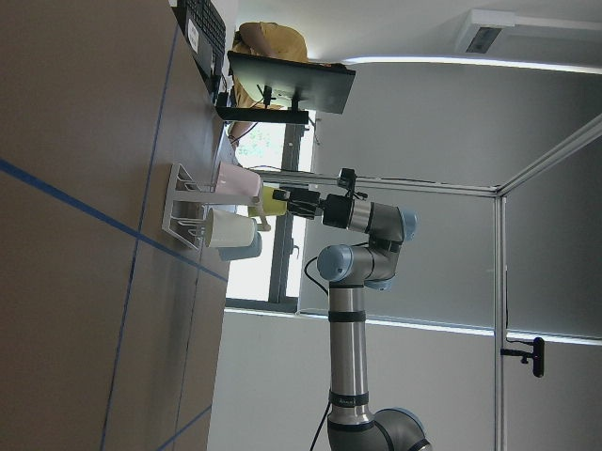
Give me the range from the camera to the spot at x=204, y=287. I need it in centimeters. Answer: ~117.2 centimeters
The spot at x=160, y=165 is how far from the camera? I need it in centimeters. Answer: ~77.5 centimeters
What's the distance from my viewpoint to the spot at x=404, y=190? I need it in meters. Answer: ~1.517 meters
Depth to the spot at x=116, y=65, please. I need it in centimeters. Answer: ~58.4 centimeters
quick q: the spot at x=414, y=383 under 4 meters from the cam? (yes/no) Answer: yes
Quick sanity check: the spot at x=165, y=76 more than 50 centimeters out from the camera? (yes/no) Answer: yes
